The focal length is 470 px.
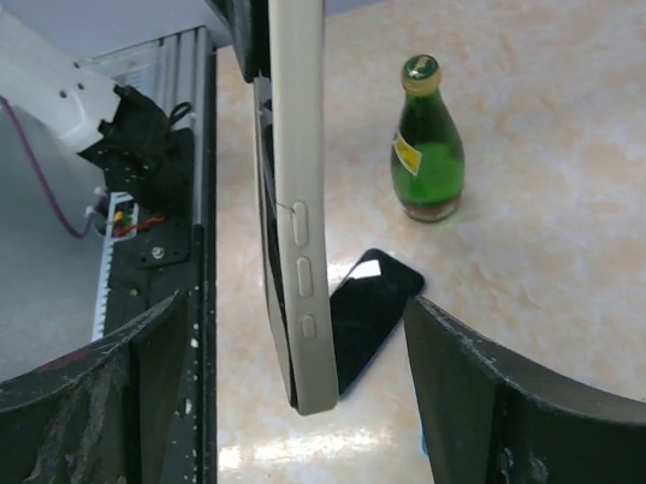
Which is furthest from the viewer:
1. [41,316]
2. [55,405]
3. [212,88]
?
[212,88]

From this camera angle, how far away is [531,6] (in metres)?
0.596

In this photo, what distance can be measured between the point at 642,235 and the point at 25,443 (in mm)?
503

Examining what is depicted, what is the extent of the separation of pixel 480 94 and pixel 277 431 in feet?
1.413

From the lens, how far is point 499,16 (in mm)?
600

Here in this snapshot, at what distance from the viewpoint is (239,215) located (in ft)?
1.811

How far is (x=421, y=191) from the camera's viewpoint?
43.4cm

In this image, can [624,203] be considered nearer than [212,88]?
Yes

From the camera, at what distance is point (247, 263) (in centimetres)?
52.0

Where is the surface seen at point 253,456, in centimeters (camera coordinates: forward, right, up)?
(42.6, -6.4, -19.7)

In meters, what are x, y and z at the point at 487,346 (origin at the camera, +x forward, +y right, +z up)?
(0.102, 0.036, -0.023)

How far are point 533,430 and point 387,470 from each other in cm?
37.0

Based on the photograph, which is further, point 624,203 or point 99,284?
point 99,284

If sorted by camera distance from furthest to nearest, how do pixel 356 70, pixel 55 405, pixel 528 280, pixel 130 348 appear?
pixel 356 70, pixel 528 280, pixel 130 348, pixel 55 405

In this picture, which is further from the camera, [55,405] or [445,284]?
[445,284]

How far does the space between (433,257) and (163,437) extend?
0.384 metres

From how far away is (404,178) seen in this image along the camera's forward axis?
428mm

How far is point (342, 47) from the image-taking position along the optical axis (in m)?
0.640

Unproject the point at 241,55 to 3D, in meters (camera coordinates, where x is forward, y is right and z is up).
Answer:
(0.141, -0.025, 0.056)

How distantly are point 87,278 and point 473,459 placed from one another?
1.844ft

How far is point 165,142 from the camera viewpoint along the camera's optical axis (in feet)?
1.653

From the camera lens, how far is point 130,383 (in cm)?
10.1

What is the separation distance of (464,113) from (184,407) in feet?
1.445
